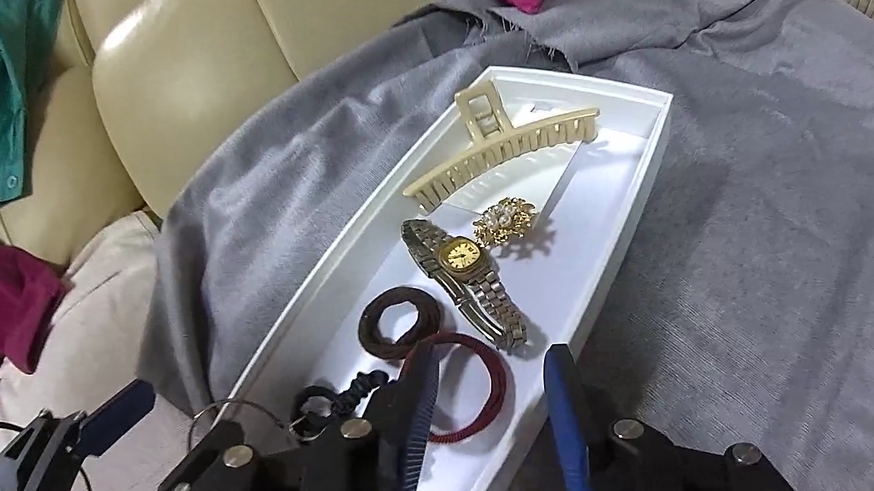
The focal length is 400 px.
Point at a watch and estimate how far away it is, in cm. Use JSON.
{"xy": [453, 261], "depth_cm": 21.7}
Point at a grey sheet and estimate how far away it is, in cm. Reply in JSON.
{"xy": [804, 299], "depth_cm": 17.4}
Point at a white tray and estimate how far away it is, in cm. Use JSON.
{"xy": [565, 270], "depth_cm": 21.0}
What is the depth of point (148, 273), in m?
0.320
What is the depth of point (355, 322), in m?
0.220
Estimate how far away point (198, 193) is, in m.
0.315
